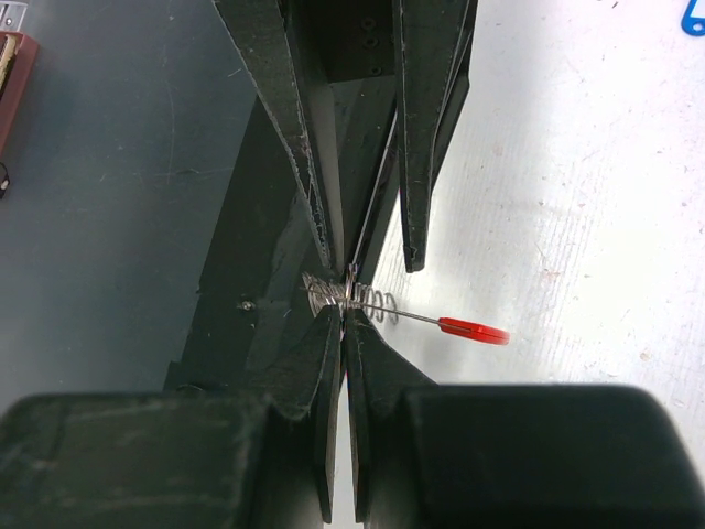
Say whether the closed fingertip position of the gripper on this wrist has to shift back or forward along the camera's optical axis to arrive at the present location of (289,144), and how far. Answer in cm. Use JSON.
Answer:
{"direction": "back", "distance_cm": 2.6}

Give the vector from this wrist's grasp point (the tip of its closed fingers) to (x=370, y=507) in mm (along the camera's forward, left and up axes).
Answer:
(-76, -6, -23)

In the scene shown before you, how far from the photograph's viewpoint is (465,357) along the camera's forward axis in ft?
1.038

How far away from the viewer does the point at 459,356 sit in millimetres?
317

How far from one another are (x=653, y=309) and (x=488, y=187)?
13.8 centimetres

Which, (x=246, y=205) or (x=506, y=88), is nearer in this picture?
(x=506, y=88)

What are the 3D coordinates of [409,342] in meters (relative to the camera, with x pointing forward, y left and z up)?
(0.331, -0.045, -0.060)

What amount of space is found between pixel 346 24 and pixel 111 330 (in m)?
0.392

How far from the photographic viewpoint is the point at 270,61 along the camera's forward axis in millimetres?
114

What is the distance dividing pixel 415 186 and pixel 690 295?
257 millimetres

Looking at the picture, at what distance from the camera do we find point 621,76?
31.2cm

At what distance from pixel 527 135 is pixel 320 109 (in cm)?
24.6

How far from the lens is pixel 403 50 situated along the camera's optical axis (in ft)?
0.360

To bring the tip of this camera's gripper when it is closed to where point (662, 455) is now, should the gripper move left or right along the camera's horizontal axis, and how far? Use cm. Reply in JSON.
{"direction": "right", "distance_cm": 2.5}

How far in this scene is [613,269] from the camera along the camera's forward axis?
0.295m

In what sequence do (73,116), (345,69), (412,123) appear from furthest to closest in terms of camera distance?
1. (73,116)
2. (345,69)
3. (412,123)

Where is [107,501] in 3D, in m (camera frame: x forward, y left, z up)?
(0.028, 0.016, -0.016)

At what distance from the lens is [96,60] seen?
0.486 meters

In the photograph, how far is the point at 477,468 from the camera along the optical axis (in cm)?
3.0

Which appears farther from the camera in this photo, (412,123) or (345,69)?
(345,69)

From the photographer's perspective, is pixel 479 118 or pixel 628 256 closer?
pixel 628 256

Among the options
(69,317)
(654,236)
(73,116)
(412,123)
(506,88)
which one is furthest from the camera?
(73,116)

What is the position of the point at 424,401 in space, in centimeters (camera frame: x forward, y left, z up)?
(3.5, -0.6, -1.1)

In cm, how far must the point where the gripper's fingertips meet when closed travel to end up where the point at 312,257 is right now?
22.0

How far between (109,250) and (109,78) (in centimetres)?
19.6

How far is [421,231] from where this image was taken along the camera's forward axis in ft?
0.433

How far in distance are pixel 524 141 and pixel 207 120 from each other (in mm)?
292
